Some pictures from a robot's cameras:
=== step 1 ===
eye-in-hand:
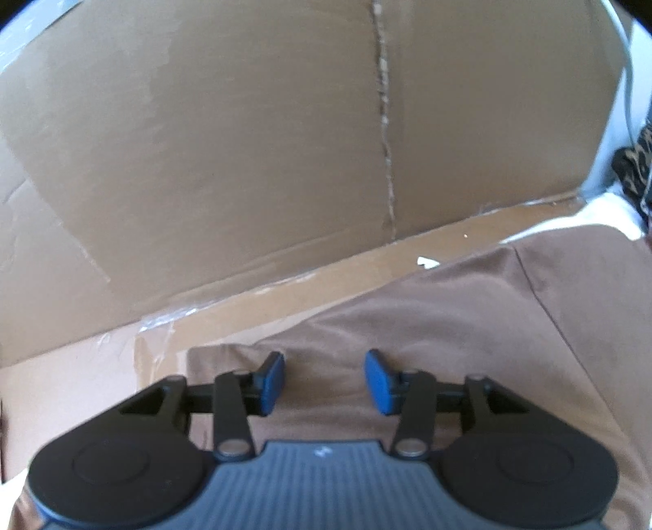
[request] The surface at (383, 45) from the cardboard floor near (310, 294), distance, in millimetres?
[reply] 152
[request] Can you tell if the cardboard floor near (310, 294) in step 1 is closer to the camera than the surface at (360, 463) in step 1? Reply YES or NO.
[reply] NO
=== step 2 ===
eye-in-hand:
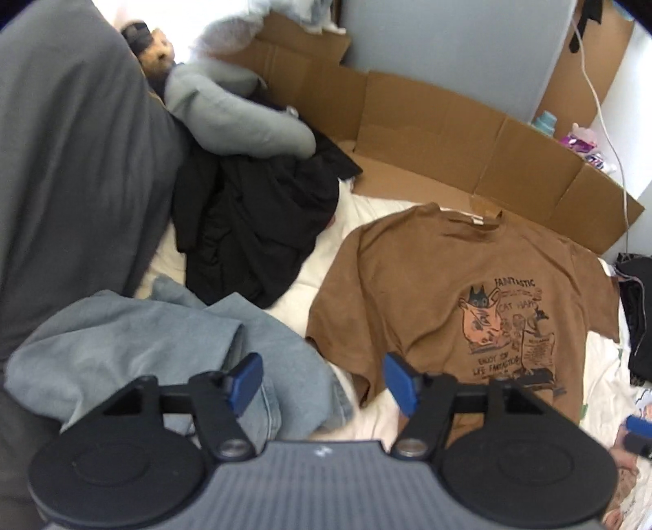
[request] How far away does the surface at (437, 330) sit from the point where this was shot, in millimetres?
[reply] 408
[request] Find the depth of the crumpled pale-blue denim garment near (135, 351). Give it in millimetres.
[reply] 270
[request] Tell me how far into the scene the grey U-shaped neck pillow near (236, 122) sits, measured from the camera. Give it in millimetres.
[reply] 356
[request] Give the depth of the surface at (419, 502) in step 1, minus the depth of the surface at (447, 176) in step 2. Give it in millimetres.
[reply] -561
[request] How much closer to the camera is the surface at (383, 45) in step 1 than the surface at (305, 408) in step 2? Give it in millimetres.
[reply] 210
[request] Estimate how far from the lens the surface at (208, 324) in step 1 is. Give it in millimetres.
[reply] 204
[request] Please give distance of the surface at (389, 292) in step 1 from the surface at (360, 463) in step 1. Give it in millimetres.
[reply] 122
